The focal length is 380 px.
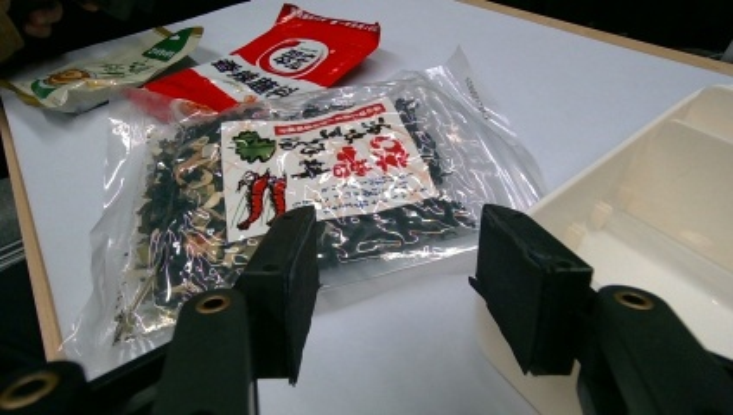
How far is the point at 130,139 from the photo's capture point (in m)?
0.26

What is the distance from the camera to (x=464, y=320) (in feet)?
0.60

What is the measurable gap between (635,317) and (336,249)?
5.86 inches

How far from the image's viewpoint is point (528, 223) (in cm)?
9.0

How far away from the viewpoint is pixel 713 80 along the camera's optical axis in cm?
32.4

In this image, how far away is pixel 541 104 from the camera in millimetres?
312

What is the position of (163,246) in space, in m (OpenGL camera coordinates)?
(-0.110, -0.021, -0.202)

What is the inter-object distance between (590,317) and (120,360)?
0.19 meters

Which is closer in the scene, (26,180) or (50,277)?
(50,277)

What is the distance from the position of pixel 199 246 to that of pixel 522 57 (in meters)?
0.34

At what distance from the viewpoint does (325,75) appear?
0.34m

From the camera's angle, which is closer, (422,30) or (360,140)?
(360,140)

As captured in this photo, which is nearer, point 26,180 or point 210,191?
point 210,191

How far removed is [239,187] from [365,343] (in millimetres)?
113

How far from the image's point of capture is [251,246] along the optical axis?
19.6 cm

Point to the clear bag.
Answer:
[303,182]

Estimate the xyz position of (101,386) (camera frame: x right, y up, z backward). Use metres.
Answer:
(-0.043, -0.029, -0.060)

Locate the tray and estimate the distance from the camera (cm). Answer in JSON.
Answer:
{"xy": [657, 197], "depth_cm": 20.0}

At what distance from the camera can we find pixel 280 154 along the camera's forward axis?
9.27 inches
